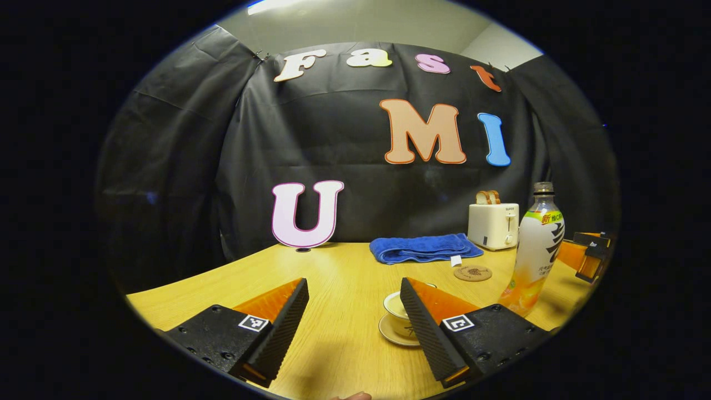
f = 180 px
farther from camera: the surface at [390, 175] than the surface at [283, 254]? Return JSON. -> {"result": true}
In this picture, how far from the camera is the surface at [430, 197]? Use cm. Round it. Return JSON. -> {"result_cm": 63}
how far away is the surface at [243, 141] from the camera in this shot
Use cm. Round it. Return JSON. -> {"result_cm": 60}
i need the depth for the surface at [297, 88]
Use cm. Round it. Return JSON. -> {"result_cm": 69}
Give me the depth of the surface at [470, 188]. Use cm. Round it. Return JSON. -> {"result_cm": 60}
